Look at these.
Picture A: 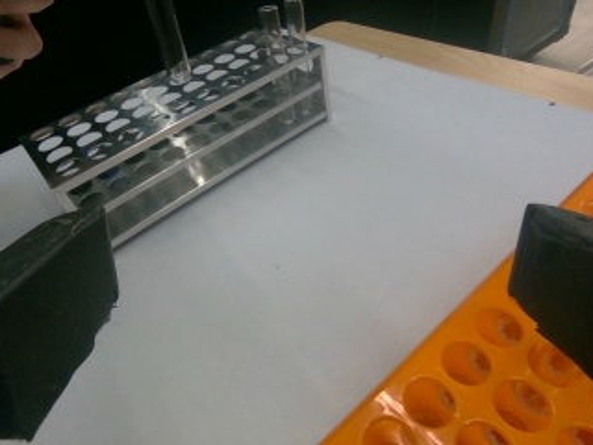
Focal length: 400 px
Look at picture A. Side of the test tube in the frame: left.
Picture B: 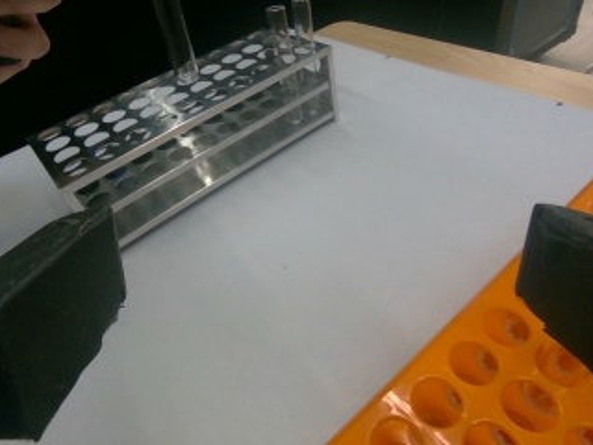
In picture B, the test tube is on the left.
